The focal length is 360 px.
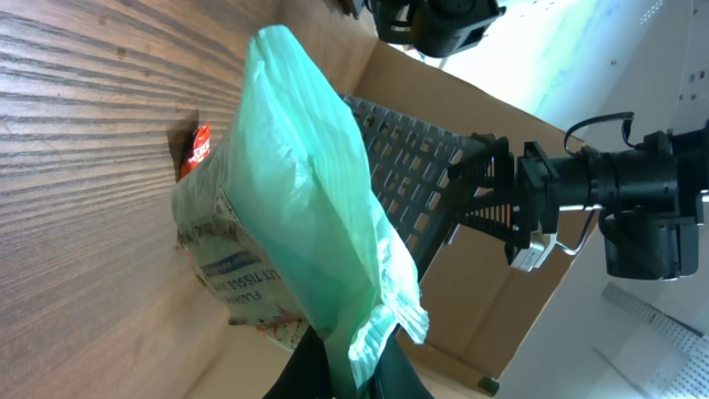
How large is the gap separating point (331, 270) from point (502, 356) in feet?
3.818

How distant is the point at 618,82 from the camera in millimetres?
2281

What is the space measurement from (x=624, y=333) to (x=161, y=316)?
289.9 cm

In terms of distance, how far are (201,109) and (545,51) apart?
2550 mm

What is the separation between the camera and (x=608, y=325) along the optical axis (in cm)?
244.8

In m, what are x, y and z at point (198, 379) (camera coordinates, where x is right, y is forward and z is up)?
(-0.312, 0.731, -0.371)

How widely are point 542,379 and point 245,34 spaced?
10.273 ft

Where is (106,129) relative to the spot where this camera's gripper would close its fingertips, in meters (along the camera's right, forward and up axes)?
(-0.130, 0.095, 0.072)

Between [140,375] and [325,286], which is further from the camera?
[140,375]

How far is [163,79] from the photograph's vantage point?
0.697ft

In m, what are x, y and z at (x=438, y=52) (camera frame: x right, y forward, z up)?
(0.090, 0.369, 0.150)

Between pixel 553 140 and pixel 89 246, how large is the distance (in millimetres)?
1013

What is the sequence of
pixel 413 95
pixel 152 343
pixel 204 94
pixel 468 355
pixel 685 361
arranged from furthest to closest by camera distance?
pixel 685 361
pixel 468 355
pixel 413 95
pixel 152 343
pixel 204 94

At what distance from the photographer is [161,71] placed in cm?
20.8

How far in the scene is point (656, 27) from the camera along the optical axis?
7.190 feet

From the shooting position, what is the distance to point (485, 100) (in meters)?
0.914

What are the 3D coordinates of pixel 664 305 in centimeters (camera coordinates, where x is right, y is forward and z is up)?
(189.0, 214.7, -64.5)

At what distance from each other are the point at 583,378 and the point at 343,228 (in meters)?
3.307

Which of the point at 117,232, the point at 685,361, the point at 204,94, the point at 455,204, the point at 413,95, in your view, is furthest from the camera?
the point at 685,361

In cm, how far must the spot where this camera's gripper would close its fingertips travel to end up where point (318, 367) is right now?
3.0

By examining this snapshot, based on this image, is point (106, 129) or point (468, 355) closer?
point (106, 129)

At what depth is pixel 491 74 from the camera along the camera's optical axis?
231.0 centimetres

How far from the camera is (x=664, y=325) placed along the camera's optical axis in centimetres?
213.0

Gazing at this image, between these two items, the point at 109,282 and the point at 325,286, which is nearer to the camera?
the point at 325,286

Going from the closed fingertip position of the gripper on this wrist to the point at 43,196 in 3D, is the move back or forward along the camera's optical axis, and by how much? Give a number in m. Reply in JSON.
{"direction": "forward", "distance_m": 0.077}

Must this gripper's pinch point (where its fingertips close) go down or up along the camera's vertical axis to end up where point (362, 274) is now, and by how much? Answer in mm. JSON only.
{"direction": "up", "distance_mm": 19}

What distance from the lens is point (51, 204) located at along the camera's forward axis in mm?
178
